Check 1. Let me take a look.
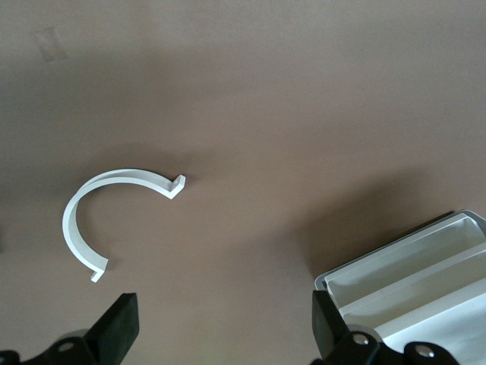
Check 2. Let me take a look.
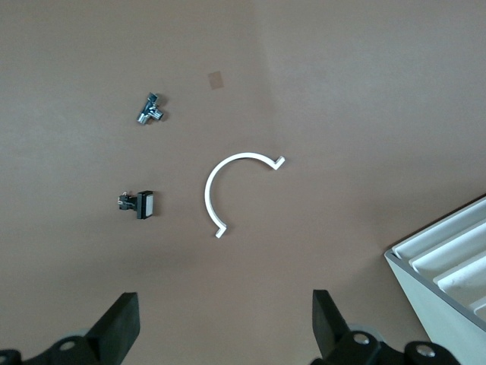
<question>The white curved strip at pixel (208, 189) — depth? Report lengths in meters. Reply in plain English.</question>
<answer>Looking through the camera, the white curved strip at pixel (208, 189) is about 0.557m away.</answer>
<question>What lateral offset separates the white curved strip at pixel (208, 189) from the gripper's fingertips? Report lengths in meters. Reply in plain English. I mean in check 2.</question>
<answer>In the left-right direction, the white curved strip at pixel (208, 189) is displaced from the claw by 0.060m to the left.</answer>
